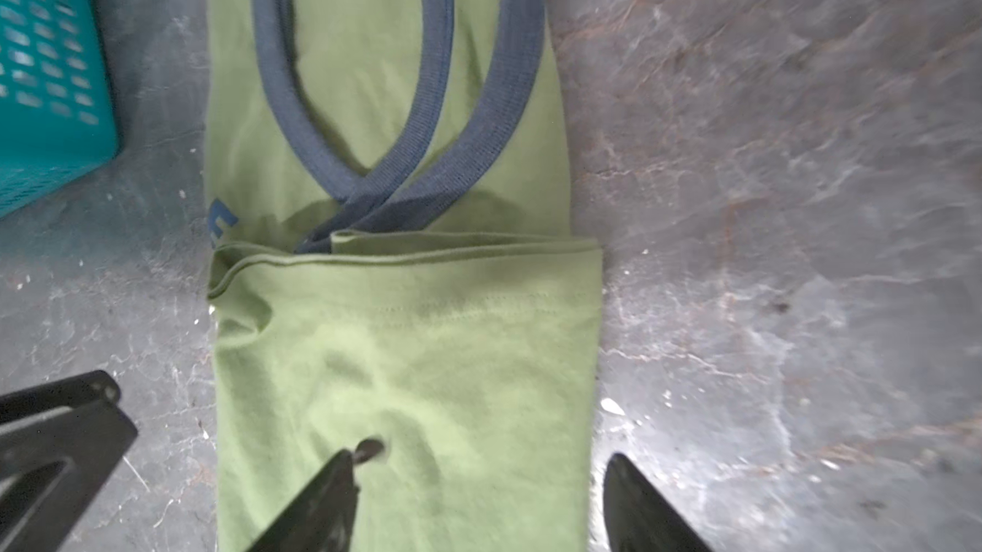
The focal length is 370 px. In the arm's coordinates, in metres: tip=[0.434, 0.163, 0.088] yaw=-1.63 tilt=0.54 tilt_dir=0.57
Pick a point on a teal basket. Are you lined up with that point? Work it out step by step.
Teal basket: at (47, 136)
Where the gripper would land: (526, 387)
Offset right in the picture ≈ -0.260 m
Offset up in the picture ≈ 0.108 m
Picture right, in the arm's axes = (cos(yaw), sin(yaw)) = (cos(-1.63), sin(-1.63)) = (-0.059, -0.998)
Picture up, in the arm's axes = (-sin(yaw), cos(yaw)) = (0.998, -0.059)
Move = offset right · picture right + offset up · picture up = -0.260 · (-0.059, -0.998) + 0.108 · (0.998, -0.059) = (0.123, 0.253) m
Goal = tip + move = (0.434, 0.163) + (0.123, 0.253) = (0.557, 0.416) m
Length of the move = √(0.123² + 0.253²) = 0.281 m
Lined up (within 0.02 m)? 0.281 ≥ 0.02, so no
